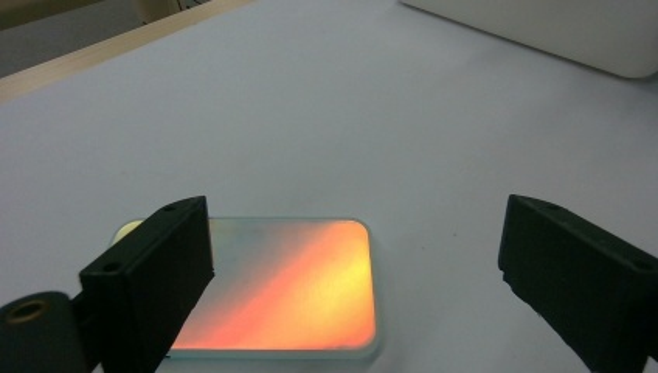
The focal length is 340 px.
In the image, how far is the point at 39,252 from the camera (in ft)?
0.613

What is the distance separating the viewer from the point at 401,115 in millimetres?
269

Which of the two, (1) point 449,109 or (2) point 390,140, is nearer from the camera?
(2) point 390,140

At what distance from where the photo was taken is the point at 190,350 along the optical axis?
0.154m

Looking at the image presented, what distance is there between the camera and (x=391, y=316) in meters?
0.166

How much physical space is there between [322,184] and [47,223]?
16.7 centimetres

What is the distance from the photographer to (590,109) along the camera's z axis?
26.9 cm

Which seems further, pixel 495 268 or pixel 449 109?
pixel 449 109

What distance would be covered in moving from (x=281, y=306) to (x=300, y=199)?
0.228ft

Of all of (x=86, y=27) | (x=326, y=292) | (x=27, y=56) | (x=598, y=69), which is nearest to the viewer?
(x=326, y=292)

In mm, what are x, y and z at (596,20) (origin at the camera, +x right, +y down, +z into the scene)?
(217, -135, 272)

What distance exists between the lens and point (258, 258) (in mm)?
186

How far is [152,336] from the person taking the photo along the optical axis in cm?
6.8

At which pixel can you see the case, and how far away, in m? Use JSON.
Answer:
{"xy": [295, 288], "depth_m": 0.174}

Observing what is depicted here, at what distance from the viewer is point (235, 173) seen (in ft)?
0.748

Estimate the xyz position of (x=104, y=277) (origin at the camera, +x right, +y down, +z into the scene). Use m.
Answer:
(-0.041, 0.016, 0.061)

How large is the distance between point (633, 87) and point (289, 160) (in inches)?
11.76

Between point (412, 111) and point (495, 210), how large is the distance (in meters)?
0.106
